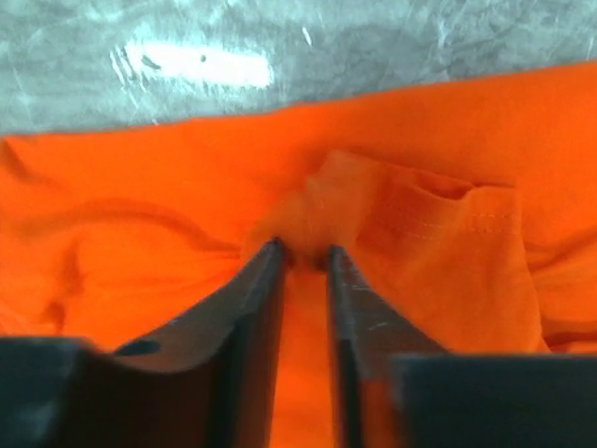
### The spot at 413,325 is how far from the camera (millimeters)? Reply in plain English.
The depth is 88 millimeters.

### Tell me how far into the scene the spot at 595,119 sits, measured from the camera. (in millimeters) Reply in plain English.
I'd estimate 202 millimeters.

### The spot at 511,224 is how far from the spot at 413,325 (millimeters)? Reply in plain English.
It comes to 136 millimeters.

